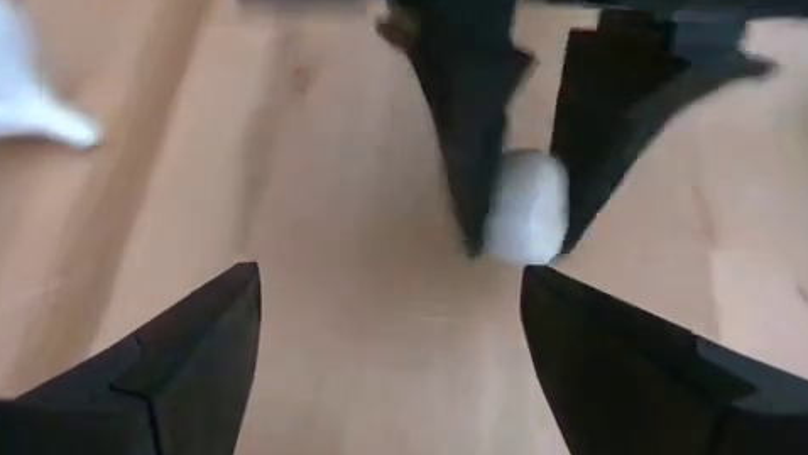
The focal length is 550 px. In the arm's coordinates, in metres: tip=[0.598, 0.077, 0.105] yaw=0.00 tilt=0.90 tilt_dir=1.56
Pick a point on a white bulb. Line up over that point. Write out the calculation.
White bulb: at (529, 210)
Going straight down, the gripper lands at: (368, 393)
Error right in the image ≈ 0.047 m
Error up in the image ≈ 0.041 m
Image right, in the arm's axes = (cos(yaw), sin(yaw)) = (cos(0.00), sin(0.00)) = (1.000, 0.000)
Image up, in the arm's axes = (-sin(yaw), cos(yaw)) = (0.000, 1.000)
Move = error right × image right + error up × image up = 0.047 × (1.000, 0.000) + 0.041 × (0.000, 1.000) = (0.047, 0.041) m
New position = tip + move = (0.598, 0.077) + (0.047, 0.041) = (0.645, 0.118) m
Length of the move = √(0.047² + 0.041²) = 0.062 m
Lined up before the move (within 0.02 m)? 0.062 ≥ 0.02, so no
